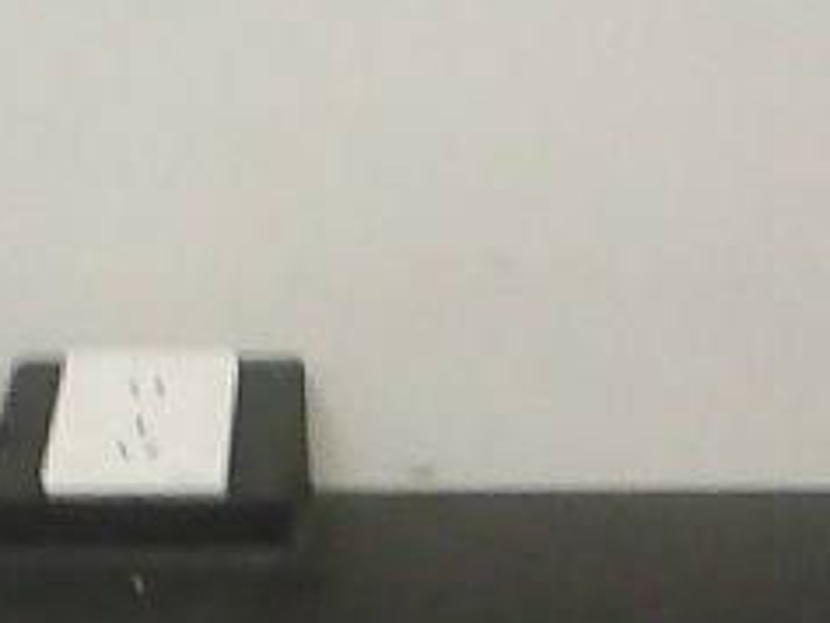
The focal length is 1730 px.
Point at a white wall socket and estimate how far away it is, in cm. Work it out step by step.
Pixel: (141, 414)
Opposite edges: (55, 420), (233, 425)
Span in the image = √((233 − 55)² + (425 − 420)²) = 178 px
Actual span ≈ 8.5 cm
Distance from the camera = focal length × actual span / span in the image = 1730 × 8.5 / 178 = 82.6 cm
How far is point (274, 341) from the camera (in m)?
0.861
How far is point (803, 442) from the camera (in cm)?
84.9
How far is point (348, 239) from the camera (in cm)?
84.7
